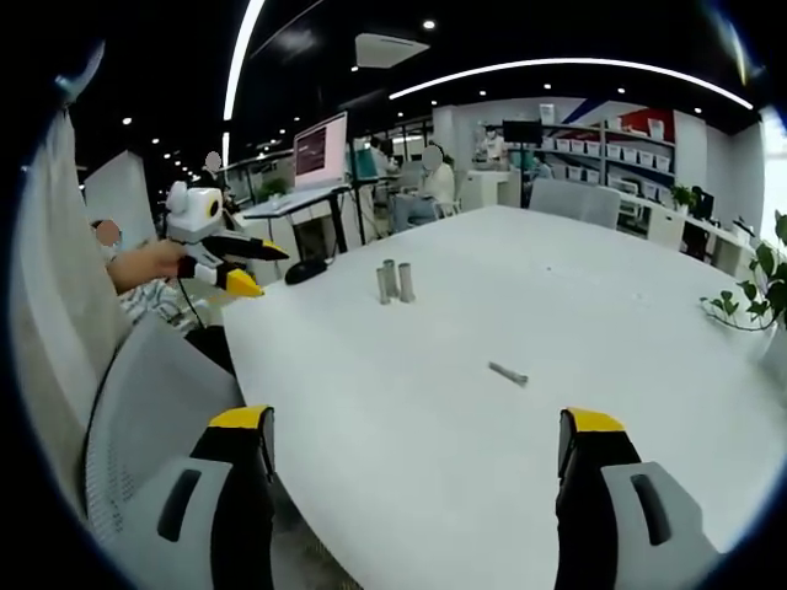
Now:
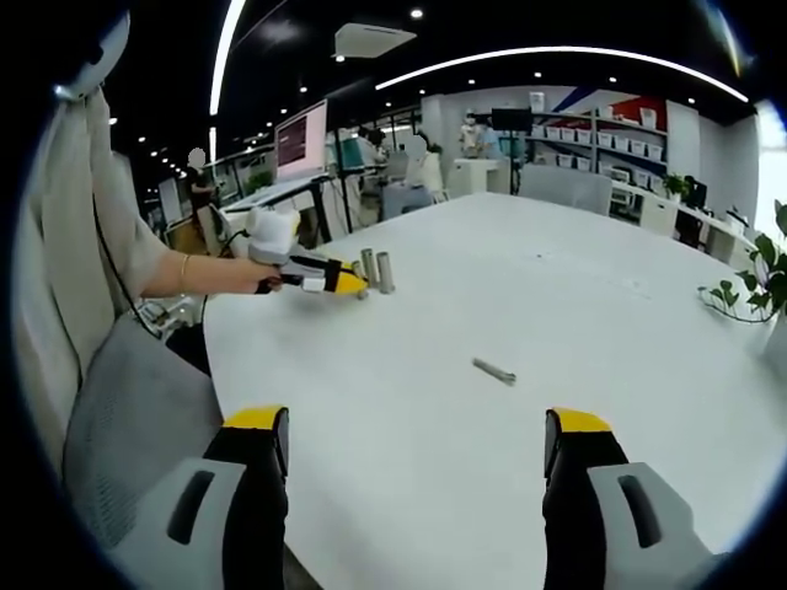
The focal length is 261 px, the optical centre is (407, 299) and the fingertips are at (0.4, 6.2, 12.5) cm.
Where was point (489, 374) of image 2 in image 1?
[504, 376]
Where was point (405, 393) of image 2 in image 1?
[426, 393]
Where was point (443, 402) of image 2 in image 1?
[461, 401]
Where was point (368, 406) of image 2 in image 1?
[391, 404]
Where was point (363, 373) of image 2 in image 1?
[385, 374]
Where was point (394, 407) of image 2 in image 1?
[415, 405]
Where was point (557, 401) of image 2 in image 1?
[570, 402]
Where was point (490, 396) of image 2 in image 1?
[503, 398]
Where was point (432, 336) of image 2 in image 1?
[449, 342]
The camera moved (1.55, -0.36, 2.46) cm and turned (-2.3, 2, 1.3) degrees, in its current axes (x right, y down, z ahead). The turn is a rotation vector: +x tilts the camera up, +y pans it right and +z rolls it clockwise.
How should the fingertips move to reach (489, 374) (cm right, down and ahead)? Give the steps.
In image 1: (504, 376)
Lens distortion: too large to triangulate
Depth by eye ≈ 25.7 cm
Right of the camera ≈ 8.6 cm
Down from the camera ≈ 7.9 cm
From the fingertips = (right, down, depth) - fingertips = (8.6, 7.9, 25.7) - (0.4, 6.2, 12.5) = (8.2, 1.7, 13.2) cm
Between the fingers? no
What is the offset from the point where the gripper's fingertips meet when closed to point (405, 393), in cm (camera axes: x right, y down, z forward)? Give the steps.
In image 1: (426, 393)
Lens distortion: too large to triangulate
Depth by eye ≈ 24.9 cm
Right of the camera ≈ -0.2 cm
Down from the camera ≈ 9.5 cm
From the fingertips = (right, down, depth) - fingertips = (-0.2, 9.5, 24.9) - (0.4, 6.2, 12.5) = (-0.6, 3.3, 12.4) cm
Between the fingers? no
